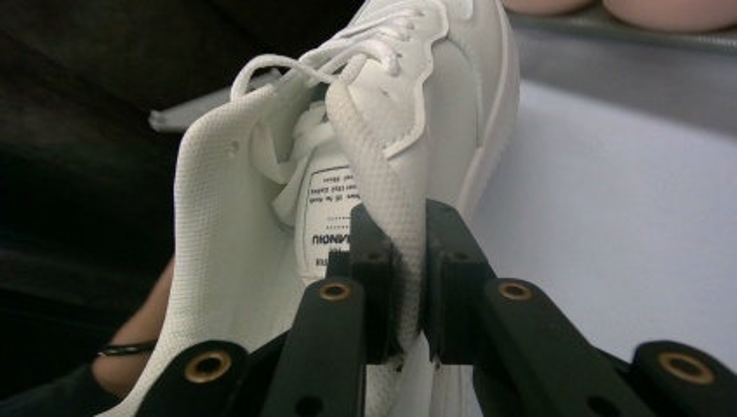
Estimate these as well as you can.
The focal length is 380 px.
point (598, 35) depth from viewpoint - 0.25 metres
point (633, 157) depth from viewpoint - 0.21 metres
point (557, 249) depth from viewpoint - 0.21 metres
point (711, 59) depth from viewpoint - 0.20 metres
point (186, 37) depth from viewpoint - 1.05 metres
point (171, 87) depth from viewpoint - 1.09 metres
